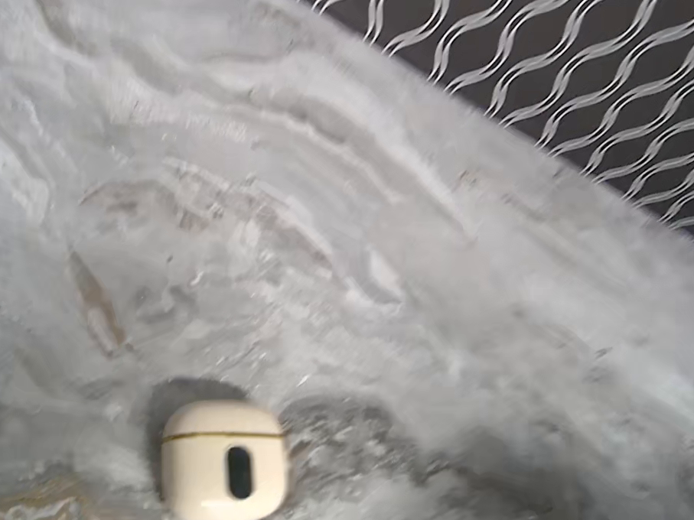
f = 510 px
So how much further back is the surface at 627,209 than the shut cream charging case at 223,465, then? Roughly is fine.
Approximately 465 mm.
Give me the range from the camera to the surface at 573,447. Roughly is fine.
Approximately 387 mm.
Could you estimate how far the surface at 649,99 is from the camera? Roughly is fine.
Approximately 616 mm.
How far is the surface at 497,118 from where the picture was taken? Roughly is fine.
Approximately 607 mm.
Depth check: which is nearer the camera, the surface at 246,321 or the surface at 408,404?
The surface at 246,321.
